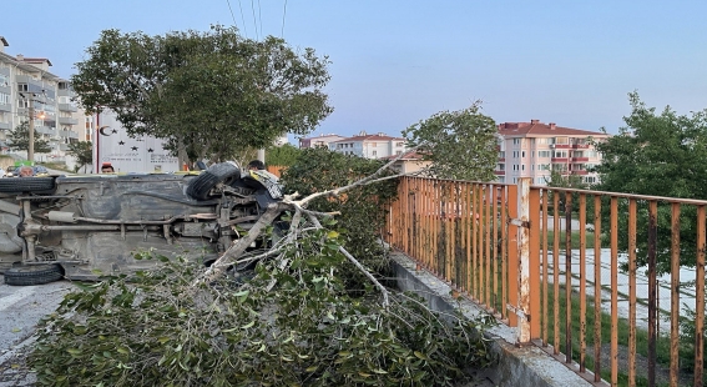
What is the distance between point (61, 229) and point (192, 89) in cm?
1213

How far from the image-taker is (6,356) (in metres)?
5.13

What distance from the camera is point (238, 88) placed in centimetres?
1956

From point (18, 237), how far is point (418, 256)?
5.42 meters

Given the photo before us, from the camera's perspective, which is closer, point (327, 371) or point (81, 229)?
point (327, 371)

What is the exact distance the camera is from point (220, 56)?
2068 cm

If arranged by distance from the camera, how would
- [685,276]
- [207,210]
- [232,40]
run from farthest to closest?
[232,40]
[685,276]
[207,210]

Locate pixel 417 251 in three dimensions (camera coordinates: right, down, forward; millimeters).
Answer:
(632, 576, 6312)

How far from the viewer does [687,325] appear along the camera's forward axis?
18.6 ft

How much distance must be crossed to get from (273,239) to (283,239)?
1.00 feet

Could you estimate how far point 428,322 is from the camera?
4.24m

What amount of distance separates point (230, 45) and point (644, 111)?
16.3 metres

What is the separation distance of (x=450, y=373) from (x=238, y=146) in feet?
60.5

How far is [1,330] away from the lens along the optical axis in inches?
238

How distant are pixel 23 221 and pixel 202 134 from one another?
1311 cm

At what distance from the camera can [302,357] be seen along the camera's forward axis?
3657 millimetres

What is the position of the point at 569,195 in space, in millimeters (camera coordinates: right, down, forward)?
(1136, 10, 3358)

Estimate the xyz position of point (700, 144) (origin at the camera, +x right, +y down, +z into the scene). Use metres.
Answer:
(5.26, -0.75, 9.71)

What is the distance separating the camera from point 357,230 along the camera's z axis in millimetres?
6650

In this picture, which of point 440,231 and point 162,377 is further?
point 440,231

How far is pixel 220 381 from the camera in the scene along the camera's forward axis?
138 inches

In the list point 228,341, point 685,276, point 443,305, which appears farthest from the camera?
point 685,276
